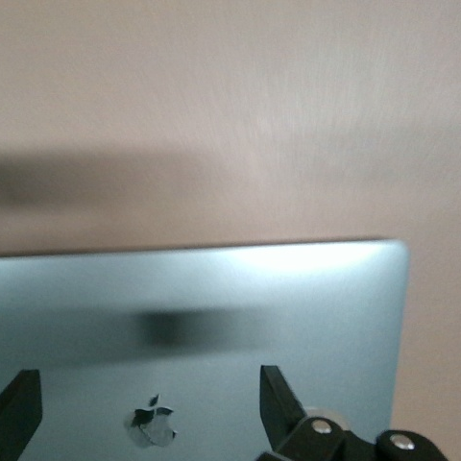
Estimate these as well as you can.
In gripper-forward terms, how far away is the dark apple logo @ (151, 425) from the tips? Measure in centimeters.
6.0
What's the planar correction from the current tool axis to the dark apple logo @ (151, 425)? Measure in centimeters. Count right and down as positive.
[-0.5, 6.2]
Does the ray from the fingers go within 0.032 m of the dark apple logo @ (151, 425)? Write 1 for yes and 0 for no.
0
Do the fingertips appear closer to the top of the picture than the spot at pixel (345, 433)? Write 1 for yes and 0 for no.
1
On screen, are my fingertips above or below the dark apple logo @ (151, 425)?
above
